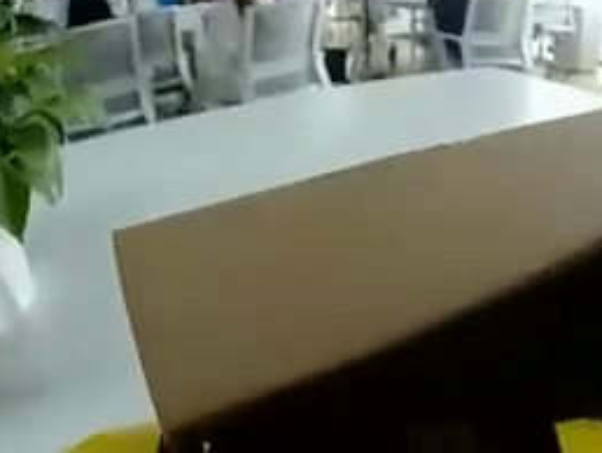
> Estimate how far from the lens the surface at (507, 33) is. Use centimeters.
Roughly 281 centimeters.
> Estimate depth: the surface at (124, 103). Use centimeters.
Roughly 225 centimeters.
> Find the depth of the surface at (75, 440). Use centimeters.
Roughly 31 centimeters.
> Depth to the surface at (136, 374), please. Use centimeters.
Roughly 37 centimeters.
